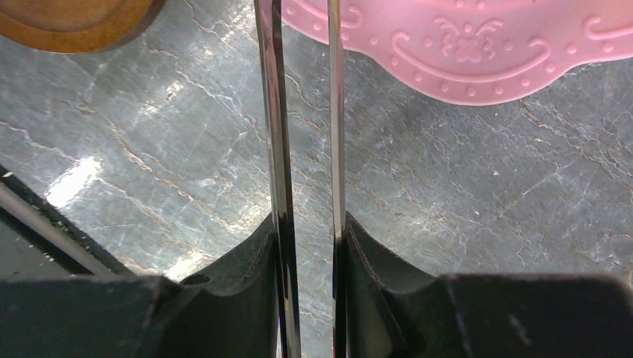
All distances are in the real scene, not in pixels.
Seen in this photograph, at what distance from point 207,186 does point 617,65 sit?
22.4 cm

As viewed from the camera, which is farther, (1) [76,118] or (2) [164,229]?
(2) [164,229]

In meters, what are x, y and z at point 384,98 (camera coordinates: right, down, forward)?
(0.036, -0.042, 0.167)

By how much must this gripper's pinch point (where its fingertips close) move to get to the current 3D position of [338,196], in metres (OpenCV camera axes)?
(0.015, -0.008, 0.035)

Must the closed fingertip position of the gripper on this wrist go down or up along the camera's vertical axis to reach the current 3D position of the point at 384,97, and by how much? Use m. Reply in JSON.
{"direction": "up", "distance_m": 0.060}

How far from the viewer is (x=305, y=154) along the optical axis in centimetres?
17.8

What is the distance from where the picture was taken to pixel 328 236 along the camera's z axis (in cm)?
19.8

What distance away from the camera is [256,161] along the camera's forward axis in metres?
0.18

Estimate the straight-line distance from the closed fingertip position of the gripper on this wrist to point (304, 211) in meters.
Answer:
0.04

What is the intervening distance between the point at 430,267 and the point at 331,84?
131mm

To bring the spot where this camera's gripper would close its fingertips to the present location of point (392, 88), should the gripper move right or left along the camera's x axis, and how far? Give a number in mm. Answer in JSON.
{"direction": "right", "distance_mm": 42}

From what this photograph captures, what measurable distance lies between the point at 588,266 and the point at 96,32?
1.014 ft

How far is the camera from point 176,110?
0.17 metres

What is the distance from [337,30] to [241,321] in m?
0.13

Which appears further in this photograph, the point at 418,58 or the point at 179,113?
the point at 179,113

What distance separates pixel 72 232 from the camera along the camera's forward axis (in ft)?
0.67

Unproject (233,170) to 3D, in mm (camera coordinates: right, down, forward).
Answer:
(-46, -5, 182)

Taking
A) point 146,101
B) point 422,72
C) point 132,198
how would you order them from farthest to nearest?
point 132,198 > point 146,101 > point 422,72

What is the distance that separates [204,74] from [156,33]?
0.03 meters

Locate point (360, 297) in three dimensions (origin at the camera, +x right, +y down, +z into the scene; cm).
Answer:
(1.0, 2.6, 7.1)

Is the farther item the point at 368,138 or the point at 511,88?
the point at 368,138

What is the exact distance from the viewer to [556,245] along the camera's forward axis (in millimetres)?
199

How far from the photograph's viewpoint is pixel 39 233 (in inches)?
8.06

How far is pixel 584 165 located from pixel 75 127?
0.28 m

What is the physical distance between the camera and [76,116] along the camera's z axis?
0.563ft

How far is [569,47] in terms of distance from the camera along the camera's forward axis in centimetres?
14.3

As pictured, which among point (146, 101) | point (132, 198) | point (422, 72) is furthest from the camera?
point (132, 198)
